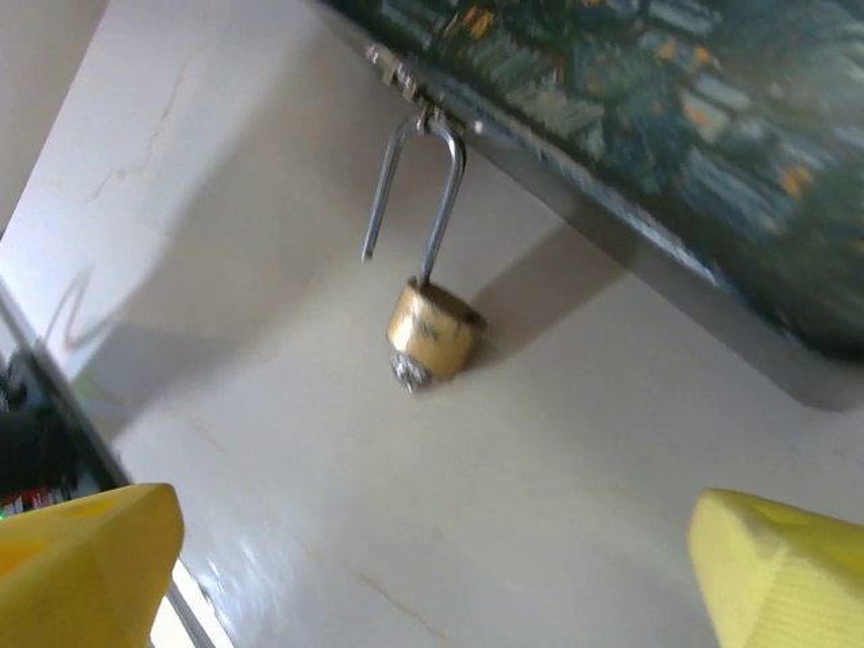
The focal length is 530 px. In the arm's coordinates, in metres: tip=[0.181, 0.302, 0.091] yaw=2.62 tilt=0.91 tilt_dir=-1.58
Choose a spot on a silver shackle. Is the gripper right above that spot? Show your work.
Silver shackle: at (427, 122)
Going straight down, the gripper lands at: (577, 502)
Error right in the image ≈ -0.016 m
Error up in the image ≈ 0.102 m
Image right, in the arm's axes = (cos(yaw), sin(yaw)) = (cos(2.62), sin(2.62)) = (-0.867, 0.498)
Image up, in the arm's axes = (-sin(yaw), cos(yaw)) = (-0.498, -0.867)
Move = error right · image right + error up · image up = -0.016 · (-0.867, 0.498) + 0.102 · (-0.498, -0.867) = (-0.037, -0.096) m
New position = tip + move = (0.181, 0.302) + (-0.037, -0.096) = (0.144, 0.206) m
Length of the move = √((-0.037)² + (-0.096)²) = 0.103 m
Lined up (within 0.02 m)? 0.103 ≥ 0.02, so no
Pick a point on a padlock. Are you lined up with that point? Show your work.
Padlock: at (434, 331)
Going straight down, the gripper lands at: (577, 502)
Error right in the image ≈ -0.038 m
Error up in the image ≈ 0.053 m
Image right, in the arm's axes = (cos(yaw), sin(yaw)) = (cos(2.62), sin(2.62)) = (-0.867, 0.498)
Image up, in the arm's axes = (-sin(yaw), cos(yaw)) = (-0.498, -0.867)
Move = error right · image right + error up · image up = -0.038 · (-0.867, 0.498) + 0.053 · (-0.498, -0.867) = (0.007, -0.065) m
New position = tip + move = (0.181, 0.302) + (0.007, -0.065) = (0.188, 0.237) m
Length of the move = √(0.007² + (-0.065)²) = 0.065 m
Lined up (within 0.02 m)? 0.065 ≥ 0.02, so no
